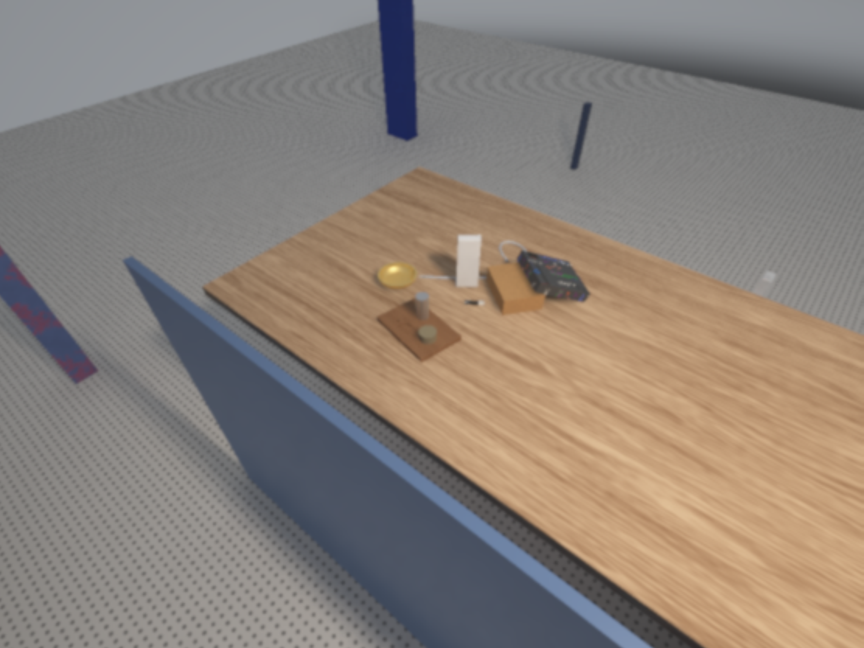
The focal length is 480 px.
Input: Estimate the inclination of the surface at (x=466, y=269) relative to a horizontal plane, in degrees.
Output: 90
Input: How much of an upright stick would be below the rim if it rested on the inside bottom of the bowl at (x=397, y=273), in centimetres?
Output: 1.8
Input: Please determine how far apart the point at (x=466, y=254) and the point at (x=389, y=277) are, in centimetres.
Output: 20.4
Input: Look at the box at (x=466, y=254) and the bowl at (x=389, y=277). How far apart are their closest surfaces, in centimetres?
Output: 9.4
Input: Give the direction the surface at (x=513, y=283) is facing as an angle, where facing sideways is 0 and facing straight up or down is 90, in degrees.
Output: 90
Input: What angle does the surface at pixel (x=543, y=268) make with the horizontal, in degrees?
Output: 21
